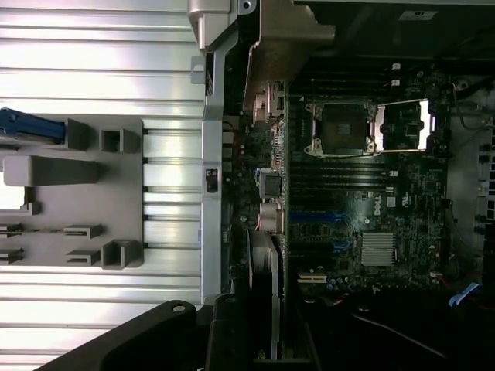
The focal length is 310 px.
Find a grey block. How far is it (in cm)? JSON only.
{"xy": [25, 170], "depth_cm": 27.5}
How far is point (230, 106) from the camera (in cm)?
39.6
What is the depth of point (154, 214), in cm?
42.5
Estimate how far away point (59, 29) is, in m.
0.411
